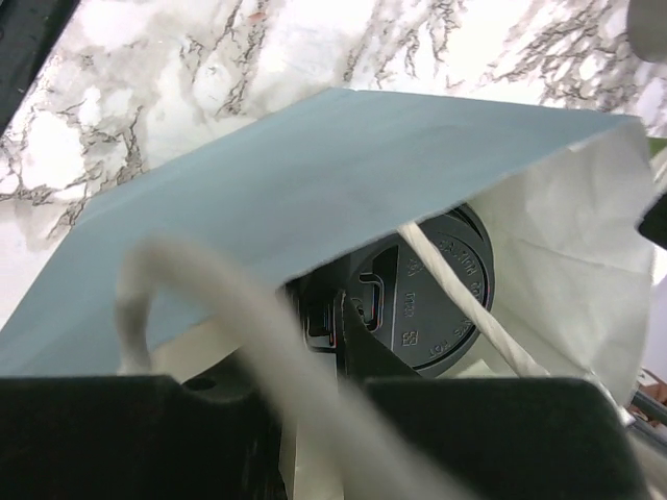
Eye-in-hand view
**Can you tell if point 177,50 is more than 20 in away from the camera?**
no

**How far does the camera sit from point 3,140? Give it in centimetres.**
28.0 cm

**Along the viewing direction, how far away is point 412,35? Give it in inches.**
13.1 in

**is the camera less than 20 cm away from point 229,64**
no

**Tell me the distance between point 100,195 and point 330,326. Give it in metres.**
0.249 m

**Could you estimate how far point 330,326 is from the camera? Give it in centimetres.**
14.9 cm

